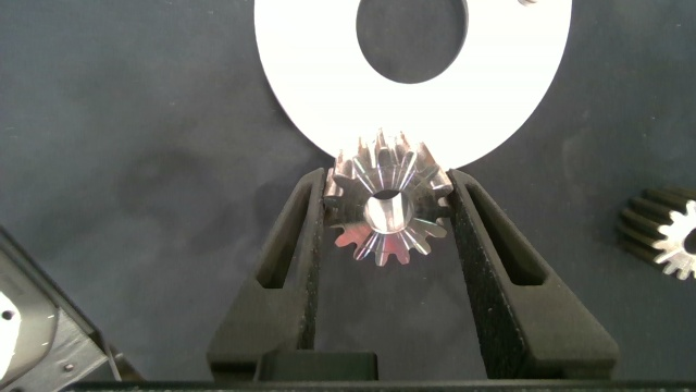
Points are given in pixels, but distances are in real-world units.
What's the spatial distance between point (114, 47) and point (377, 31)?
About 124mm, straight-line.
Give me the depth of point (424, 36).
It's 160mm away.
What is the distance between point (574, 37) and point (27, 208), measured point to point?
approx 290mm
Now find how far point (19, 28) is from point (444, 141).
They're about 204mm apart.
